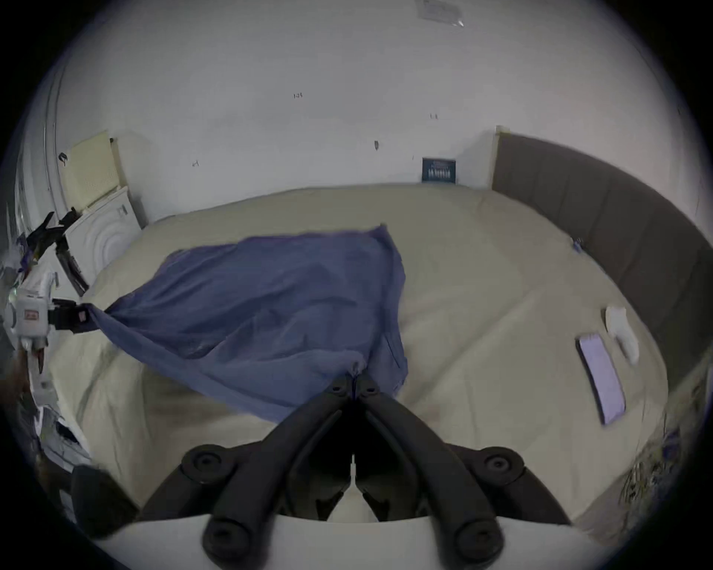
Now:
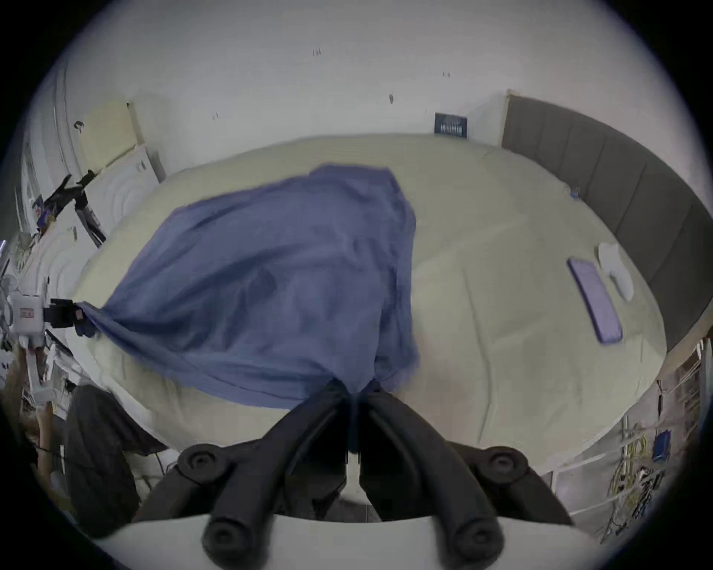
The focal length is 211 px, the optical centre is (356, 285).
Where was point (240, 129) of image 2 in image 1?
[225, 177]
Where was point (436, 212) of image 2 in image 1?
[431, 291]
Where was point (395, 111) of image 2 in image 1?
[381, 159]
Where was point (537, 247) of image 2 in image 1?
[546, 320]
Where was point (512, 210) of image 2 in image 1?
[515, 273]
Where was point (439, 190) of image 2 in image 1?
[433, 257]
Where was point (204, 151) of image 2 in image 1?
[190, 198]
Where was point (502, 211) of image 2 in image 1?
[505, 278]
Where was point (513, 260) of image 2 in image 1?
[521, 347]
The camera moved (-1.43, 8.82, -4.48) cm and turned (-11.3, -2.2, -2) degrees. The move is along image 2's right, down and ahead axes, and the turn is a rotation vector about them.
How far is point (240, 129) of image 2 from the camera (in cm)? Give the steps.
In image 1: (225, 177)
Lens distortion: too large to triangulate
Depth: about 84.9 cm
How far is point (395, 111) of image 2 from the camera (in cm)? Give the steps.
In image 1: (381, 159)
Lens distortion: too large to triangulate
Depth: about 78.3 cm
